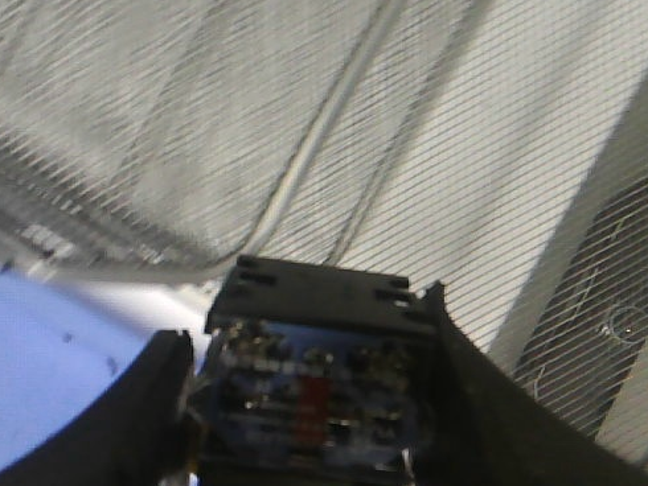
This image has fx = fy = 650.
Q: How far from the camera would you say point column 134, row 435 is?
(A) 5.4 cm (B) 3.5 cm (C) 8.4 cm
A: C
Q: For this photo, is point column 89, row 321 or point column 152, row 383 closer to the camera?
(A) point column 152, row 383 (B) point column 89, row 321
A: A
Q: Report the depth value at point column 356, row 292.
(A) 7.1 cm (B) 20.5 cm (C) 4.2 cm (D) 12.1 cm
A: D
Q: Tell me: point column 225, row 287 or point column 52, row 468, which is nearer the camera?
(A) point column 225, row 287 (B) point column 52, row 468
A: B
